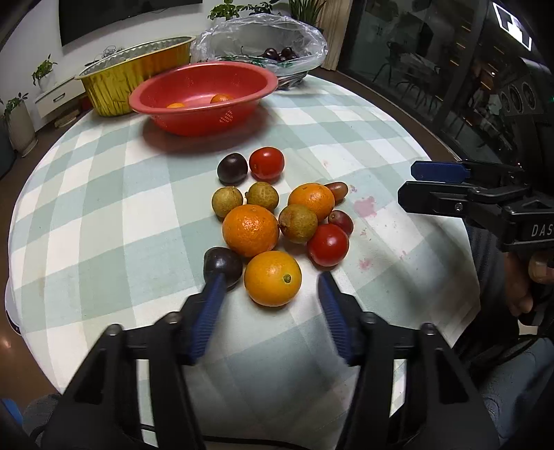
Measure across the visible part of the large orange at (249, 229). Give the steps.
True size ≈ 3.7 cm
Edge pixels: (224, 239), (276, 220)
Apparent size = sqrt((276 - 224)^2 + (239 - 220)^2) = 55 px
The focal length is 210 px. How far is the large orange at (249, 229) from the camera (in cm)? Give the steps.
Distance = focal length * true size / apparent size = 210 * 3.7 / 55 = 14.1 cm
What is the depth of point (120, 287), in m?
0.129
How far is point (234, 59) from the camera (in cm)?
28.0
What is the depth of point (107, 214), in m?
0.162
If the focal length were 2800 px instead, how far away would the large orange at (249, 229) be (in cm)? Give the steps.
Distance = focal length * true size / apparent size = 2800 * 3.7 / 55 = 188.4 cm
